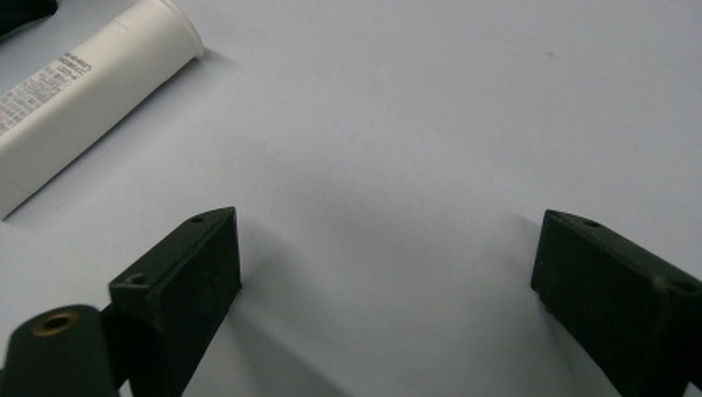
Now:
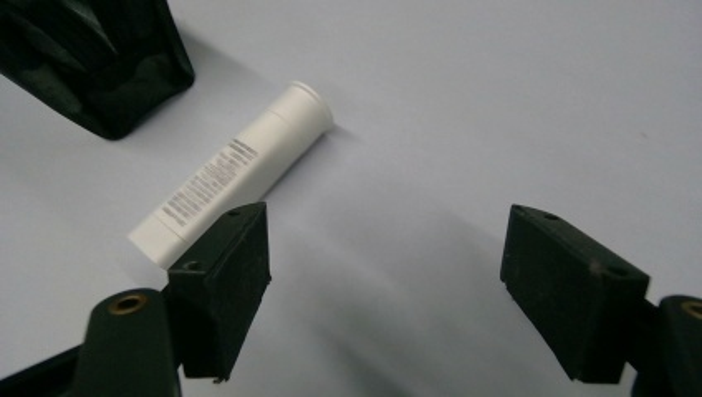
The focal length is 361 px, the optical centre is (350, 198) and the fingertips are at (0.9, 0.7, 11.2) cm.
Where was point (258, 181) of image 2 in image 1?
[96, 101]
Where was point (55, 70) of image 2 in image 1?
out of view
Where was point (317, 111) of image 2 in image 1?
[177, 28]
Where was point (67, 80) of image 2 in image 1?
out of view
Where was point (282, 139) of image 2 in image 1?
[126, 54]
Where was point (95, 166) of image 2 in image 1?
out of view
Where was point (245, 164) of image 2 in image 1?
[74, 79]
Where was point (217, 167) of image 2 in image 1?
[38, 83]
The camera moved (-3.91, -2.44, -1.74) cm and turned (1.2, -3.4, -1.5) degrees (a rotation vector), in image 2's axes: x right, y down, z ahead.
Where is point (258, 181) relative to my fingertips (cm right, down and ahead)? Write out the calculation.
Match in image 1: (96, 101)
Lens distortion: small
With the camera's turn undone = (96, 101) rotated by (-1.2, 3.4, 1.5) degrees = (130, 107)
Shift in x = 130 − 258 = -128 px
Pixels from centre = 130 − 350 = -220 px
Depth = (focal length × move right − pixels from centre × move ahead) ÷ shift = (361 × (-3.91) − (-220) × (-1.74)) ÷ (-128) = (-1411.51 − 382.8) ÷ (-128) = -1794.31 ÷ (-128) = 14.0 cm
Right of the camera = (x − centre x) × depth ÷ focal length = (258 − 350) × 14.0 ÷ 361 = -3.6 cm
Down from the camera = (y − centre y) × depth ÷ focal length = (181 − 198) × 14.0 ÷ 361 = -0.7 cm
Offset = (right, down, depth) − fingertips = (-3.6, -0.7, 14.0) − (0.9, 0.7, 11.2) = (-4.5, -1.4, 2.8) cm
Between the fingers? no
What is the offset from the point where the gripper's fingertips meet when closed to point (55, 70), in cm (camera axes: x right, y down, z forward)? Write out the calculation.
Match in image 1: out of view, so can't triangulate
Depth ≈ 14.2 cm
Right of the camera = (x − centre x) × depth ÷ focal length = (55 − 350) × 14.2 ÷ 361 = -11.6 cm
Down from the camera = (y − centre y) × depth ÷ focal length = (70 − 198) × 14.2 ÷ 361 = -5.0 cm
Offset = (right, down, depth) − fingertips = (-11.6, -5.0, 14.2) − (0.9, 0.7, 11.2) = (-12.5, -5.7, 3.0) cm
Between the fingers? no
